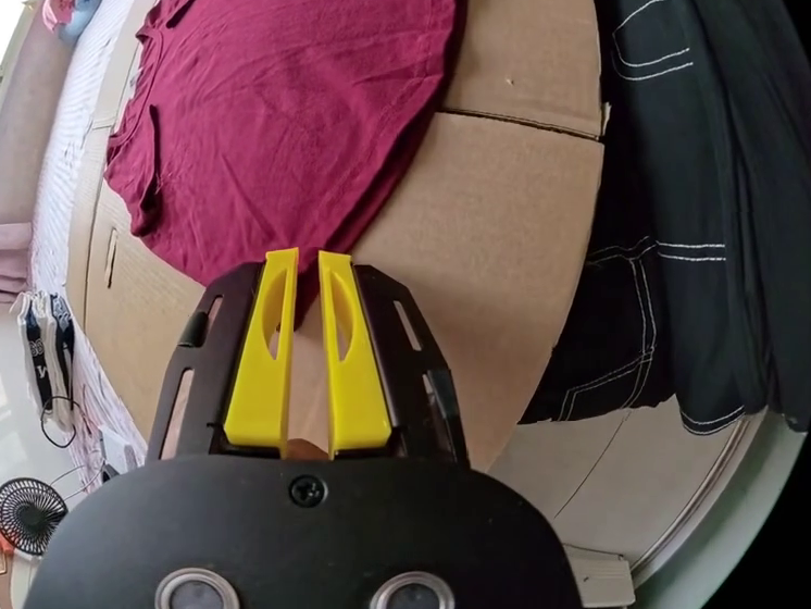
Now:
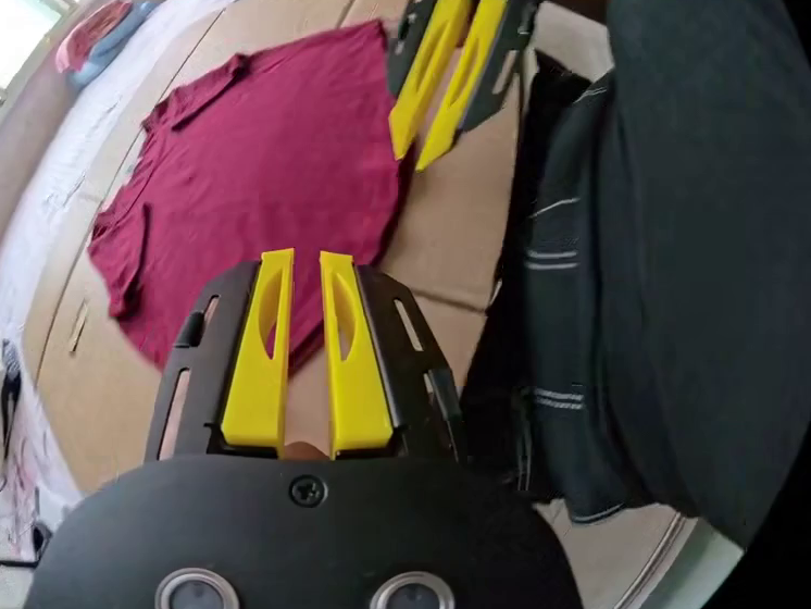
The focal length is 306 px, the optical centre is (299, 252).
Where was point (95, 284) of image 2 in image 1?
[117, 208]
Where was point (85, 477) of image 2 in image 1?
[138, 413]
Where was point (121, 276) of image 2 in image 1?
[138, 189]
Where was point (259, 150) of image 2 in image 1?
[268, 3]
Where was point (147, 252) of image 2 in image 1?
[161, 154]
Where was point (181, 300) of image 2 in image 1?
[202, 191]
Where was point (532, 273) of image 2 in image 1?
[638, 90]
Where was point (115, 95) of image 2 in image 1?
[110, 28]
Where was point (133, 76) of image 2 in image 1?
[123, 4]
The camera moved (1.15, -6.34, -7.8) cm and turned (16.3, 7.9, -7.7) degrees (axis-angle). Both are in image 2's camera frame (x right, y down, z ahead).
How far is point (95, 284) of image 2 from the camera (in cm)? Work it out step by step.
Match in image 1: (117, 208)
Lens distortion: too large to triangulate
Depth ≈ 63.8 cm
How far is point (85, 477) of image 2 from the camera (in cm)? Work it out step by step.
Match in image 1: (138, 413)
Lens distortion: too large to triangulate
Depth ≈ 44.2 cm
